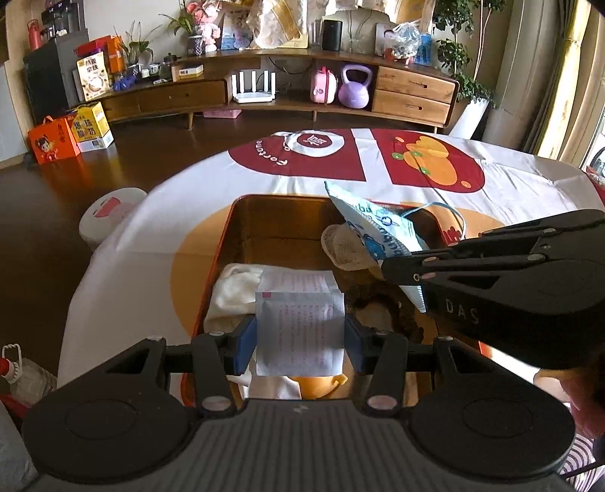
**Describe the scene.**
A black gripper is at a table with a printed tablecloth, above a tray of assorted small items. A second black gripper reaches in from the right. Behind the table, a long wooden cabinet holds plants and other household things.

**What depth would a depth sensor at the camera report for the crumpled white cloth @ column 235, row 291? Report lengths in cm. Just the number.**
16.6

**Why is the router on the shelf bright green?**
It's white, not green.

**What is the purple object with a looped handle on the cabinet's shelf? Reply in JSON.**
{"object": "kettlebell"}

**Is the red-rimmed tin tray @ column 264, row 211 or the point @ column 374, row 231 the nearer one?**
point @ column 374, row 231

